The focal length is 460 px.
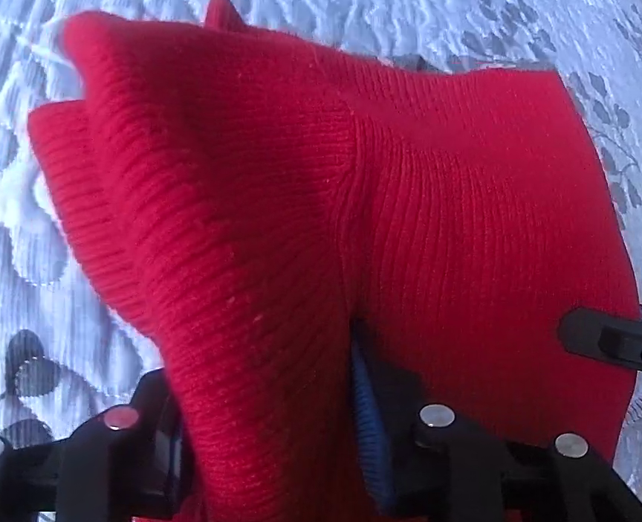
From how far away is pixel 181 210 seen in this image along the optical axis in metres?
0.092

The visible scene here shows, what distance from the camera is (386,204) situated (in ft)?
0.470

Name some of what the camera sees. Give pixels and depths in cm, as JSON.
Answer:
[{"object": "small garment", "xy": [352, 243], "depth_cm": 13.6}]

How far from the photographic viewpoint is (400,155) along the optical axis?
0.151 m

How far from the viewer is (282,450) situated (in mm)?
91

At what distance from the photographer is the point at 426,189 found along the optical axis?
0.496 feet

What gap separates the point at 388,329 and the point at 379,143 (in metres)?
0.061

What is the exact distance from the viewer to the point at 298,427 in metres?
0.096

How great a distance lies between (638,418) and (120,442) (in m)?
0.329

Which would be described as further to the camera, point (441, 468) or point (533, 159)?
point (533, 159)

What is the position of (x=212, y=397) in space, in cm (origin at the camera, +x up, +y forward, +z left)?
(-2.8, 8.7, 2.1)

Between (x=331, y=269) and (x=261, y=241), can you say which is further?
(x=331, y=269)

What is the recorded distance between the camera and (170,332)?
0.296 ft

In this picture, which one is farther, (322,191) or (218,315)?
(322,191)

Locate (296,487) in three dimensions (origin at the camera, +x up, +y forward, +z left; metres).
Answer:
(-0.051, 0.093, 0.004)

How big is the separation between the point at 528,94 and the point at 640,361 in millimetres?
149

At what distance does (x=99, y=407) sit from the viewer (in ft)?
0.415

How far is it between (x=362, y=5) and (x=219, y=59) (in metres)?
0.146
